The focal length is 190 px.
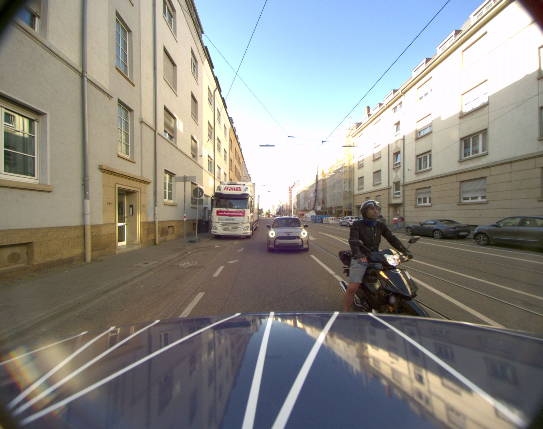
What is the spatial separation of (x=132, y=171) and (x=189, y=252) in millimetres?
4004

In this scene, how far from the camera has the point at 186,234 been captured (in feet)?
42.2

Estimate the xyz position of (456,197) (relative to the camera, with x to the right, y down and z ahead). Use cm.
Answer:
(1412, -151, 1467)

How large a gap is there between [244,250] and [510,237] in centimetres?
1195

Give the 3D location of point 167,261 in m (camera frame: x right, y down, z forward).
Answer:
(-3.58, 1.53, 6.51)

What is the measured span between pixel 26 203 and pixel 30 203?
60 mm

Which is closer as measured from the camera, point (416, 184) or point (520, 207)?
point (520, 207)

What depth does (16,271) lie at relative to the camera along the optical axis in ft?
13.7

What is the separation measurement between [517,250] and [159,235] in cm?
1712

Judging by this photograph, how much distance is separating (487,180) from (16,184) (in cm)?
2160

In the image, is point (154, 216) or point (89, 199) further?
point (154, 216)

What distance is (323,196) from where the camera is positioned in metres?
45.7

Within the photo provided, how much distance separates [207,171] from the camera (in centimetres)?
1759

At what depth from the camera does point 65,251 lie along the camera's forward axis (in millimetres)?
5017

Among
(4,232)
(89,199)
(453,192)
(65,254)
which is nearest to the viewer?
(4,232)

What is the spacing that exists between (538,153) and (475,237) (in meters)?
5.87

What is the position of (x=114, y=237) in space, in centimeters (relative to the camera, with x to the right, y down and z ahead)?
(-555, 73, 667)

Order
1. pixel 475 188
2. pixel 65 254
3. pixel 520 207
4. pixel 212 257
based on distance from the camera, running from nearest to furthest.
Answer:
pixel 65 254 → pixel 212 257 → pixel 520 207 → pixel 475 188

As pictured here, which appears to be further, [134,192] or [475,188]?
[475,188]

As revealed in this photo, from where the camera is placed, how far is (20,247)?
4.11 meters

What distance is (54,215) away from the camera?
4.79m

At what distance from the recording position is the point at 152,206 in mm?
8960

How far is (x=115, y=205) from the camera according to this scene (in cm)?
675
